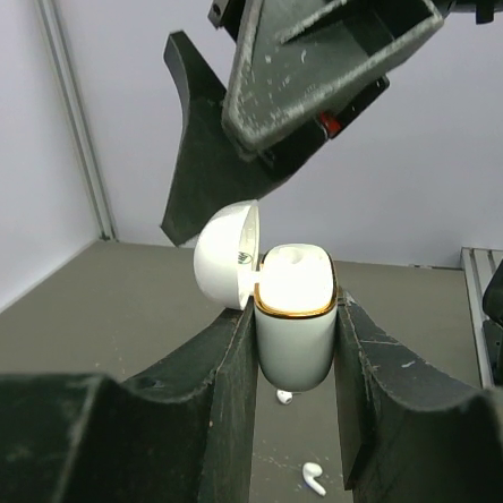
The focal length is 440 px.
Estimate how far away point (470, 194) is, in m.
0.742
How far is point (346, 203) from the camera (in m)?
0.801
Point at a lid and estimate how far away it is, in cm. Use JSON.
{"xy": [228, 243], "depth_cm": 11.8}
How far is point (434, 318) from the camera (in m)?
0.625
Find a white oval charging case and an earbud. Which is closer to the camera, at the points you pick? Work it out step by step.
White oval charging case: at (291, 282), depth ≈ 12.0 cm
Earbud: at (312, 469), depth ≈ 42.3 cm
Compare the depths: 12.0 < 42.3
Answer: white oval charging case
